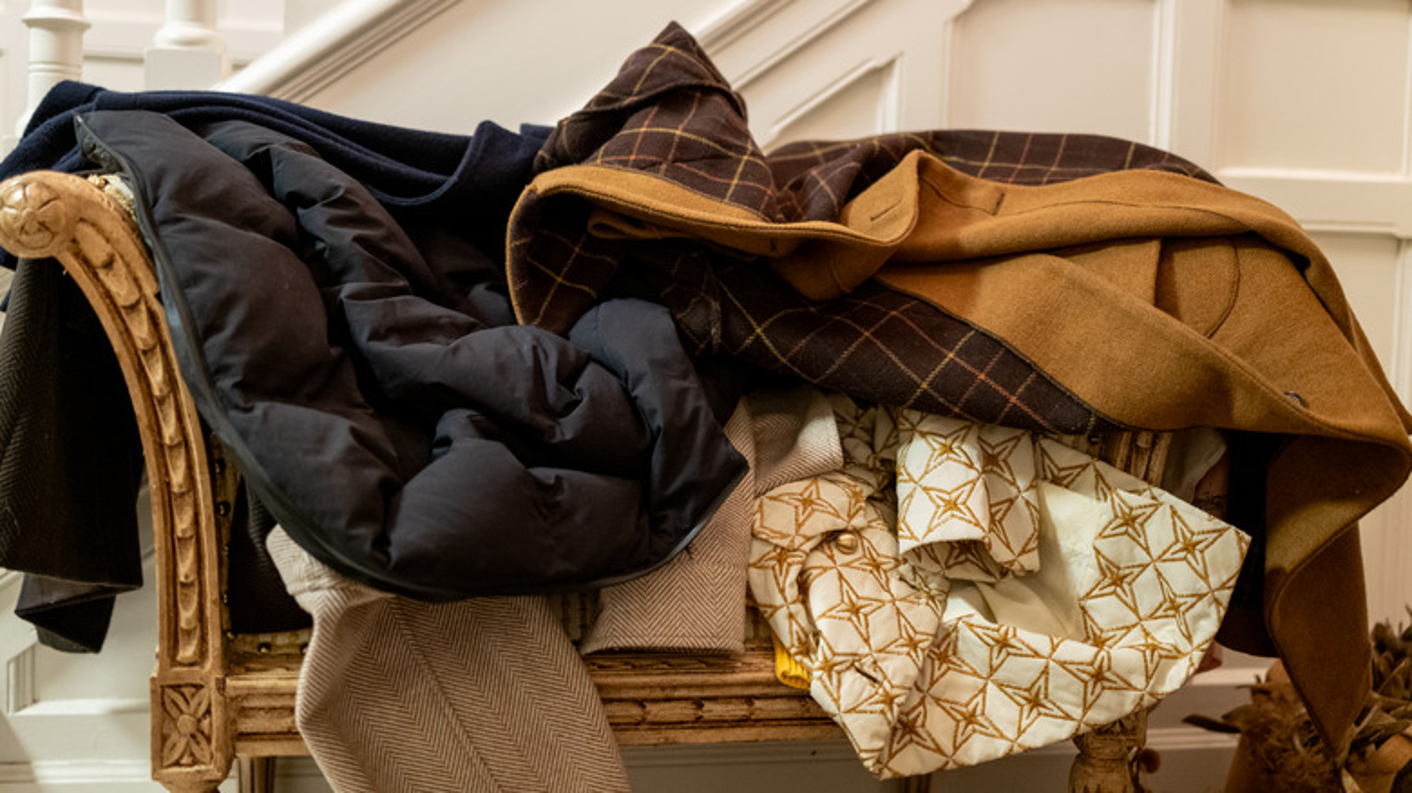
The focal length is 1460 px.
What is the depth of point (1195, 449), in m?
1.427
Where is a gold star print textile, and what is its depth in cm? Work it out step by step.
Location: (982, 587)
Edge pixels: (750, 573), (1224, 605)
Apparent size = √((1224 - 750)² + (605 - 573)²) = 475 px
True size ≈ 43.8 cm
Depth = focal length × true size / apparent size = 1460 × 43.8 / 475 = 134.6 cm
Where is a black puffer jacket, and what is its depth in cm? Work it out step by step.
Location: (411, 377)
Edge pixels: (80, 143), (683, 545)
Apparent size = √((683 - 80)² + (545 - 143)²) = 725 px
True size ≈ 61.4 cm
Depth = focal length × true size / apparent size = 1460 × 61.4 / 725 = 123.6 cm
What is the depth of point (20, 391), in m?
1.288
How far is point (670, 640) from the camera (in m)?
1.273
